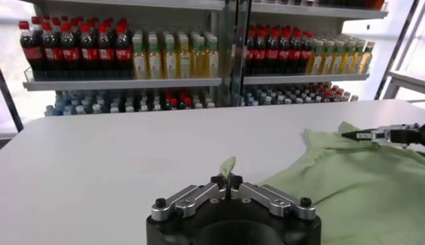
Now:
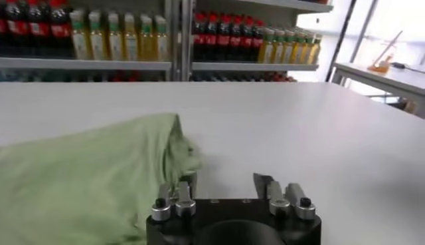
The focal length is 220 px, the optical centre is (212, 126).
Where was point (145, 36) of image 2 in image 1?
[197, 54]
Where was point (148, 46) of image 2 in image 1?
[200, 63]
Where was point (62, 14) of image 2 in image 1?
[125, 38]
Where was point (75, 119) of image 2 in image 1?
[176, 155]
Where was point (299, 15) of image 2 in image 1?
[345, 22]
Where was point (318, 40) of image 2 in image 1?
[369, 49]
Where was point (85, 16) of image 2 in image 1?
[143, 39]
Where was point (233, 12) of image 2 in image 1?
[279, 24]
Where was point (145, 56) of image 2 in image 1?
[197, 73]
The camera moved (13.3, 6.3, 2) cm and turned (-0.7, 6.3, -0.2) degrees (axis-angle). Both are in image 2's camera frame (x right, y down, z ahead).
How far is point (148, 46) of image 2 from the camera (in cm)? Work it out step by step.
Same point in image 1: (200, 63)
Lens distortion: small
Corrected for the turn = (200, 63) rotated by (0.7, -6.3, 0.2) degrees = (176, 59)
Disparity in x = 176 − 148 = 28 px
Pixels from centre = 176 − 212 = -36 px
Depth = (focal length × move right − pixels from centre × move ahead) ÷ disparity = (220 × 13.3 − (-36) × 2) ÷ 28 = (2926 − (-72)) ÷ 28 = 2998 ÷ 28 = 107.1 cm
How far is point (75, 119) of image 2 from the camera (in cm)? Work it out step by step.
Same point in image 1: (176, 155)
Lens distortion: small
Corrected for the turn = (176, 155) rotated by (0.7, -6.3, 0.2) degrees = (151, 153)
Disparity in x = 151 − 75 = 76 px
Pixels from centre = 151 − 212 = -61 px
Depth = (focal length × move right − pixels from centre × move ahead) ÷ disparity = (220 × 13.3 − (-61) × 2) ÷ 76 = (2926 − (-122)) ÷ 76 = 3048 ÷ 76 = 40.1 cm
